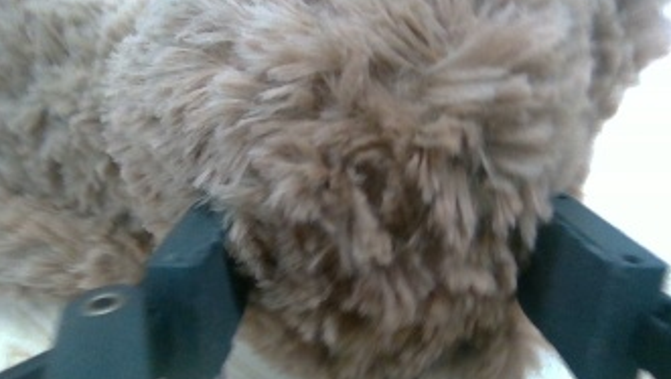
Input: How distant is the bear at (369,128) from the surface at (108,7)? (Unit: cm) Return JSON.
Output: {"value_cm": 11.1}
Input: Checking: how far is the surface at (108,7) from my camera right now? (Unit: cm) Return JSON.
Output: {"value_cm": 14.0}
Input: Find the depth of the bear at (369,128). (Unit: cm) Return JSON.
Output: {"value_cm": 7.8}
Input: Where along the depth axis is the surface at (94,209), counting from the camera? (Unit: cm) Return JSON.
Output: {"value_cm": 15.5}
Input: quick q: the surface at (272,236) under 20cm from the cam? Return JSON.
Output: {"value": true}
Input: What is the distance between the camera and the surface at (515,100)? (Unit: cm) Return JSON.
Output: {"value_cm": 7.5}
